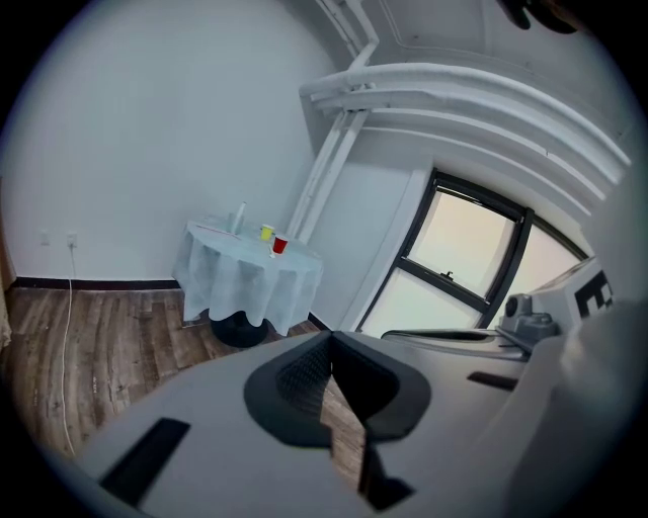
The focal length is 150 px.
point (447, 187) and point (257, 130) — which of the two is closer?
point (257, 130)

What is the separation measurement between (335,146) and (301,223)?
730 millimetres

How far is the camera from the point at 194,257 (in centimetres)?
47.7

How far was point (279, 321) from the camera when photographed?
0.662m

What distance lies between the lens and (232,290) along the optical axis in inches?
20.14

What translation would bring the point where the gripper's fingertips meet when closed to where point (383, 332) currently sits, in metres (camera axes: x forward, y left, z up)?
(1.224, -0.540, -0.657)

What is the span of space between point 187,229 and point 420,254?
1590mm

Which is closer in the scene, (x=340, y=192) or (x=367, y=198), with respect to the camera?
(x=367, y=198)

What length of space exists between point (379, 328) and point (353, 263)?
718 mm

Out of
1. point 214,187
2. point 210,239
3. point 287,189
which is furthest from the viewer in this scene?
point 287,189

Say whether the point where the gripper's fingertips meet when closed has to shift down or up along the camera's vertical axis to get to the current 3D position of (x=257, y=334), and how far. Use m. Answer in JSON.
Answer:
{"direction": "down", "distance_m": 0.481}

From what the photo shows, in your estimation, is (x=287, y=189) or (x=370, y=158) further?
(x=287, y=189)

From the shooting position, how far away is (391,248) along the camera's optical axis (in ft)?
3.443

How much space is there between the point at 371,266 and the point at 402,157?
35.85 inches

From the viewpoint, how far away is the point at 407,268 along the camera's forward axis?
1235 millimetres

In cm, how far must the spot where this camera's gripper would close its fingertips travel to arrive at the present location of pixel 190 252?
65.8

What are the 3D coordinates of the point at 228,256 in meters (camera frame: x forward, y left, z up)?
(0.481, 0.341, 0.007)

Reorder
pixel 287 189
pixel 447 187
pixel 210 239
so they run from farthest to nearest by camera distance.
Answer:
pixel 287 189, pixel 447 187, pixel 210 239

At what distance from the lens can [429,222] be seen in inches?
46.35

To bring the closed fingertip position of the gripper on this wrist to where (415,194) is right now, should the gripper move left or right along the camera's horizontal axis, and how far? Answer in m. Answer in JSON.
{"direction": "right", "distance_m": 0.635}

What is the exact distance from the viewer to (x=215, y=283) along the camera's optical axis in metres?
0.486

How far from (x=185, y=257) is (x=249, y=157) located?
961mm

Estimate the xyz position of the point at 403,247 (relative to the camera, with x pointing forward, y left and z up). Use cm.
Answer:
(123.3, -66.7, 9.7)

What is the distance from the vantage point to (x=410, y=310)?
122.5 centimetres

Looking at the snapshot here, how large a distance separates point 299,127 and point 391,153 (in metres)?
0.879

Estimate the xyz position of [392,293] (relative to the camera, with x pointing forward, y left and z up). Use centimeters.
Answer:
(131.8, -60.7, -32.5)

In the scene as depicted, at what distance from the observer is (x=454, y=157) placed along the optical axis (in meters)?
0.802
